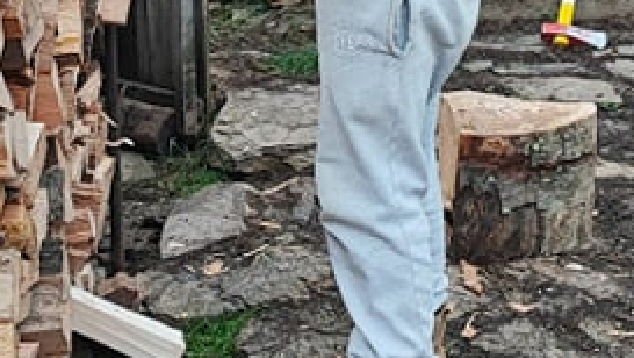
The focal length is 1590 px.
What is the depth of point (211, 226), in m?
5.348
